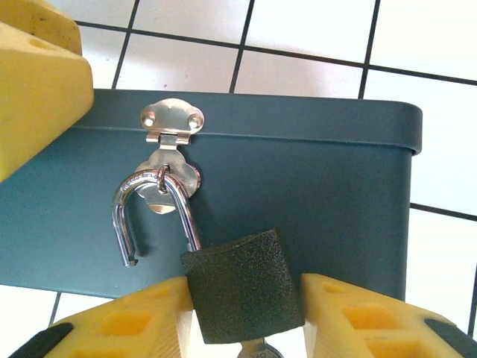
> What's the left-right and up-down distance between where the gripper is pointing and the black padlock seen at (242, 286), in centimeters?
left: 0.1; up: 1.0
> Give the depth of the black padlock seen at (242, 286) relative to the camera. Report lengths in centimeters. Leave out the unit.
8.1
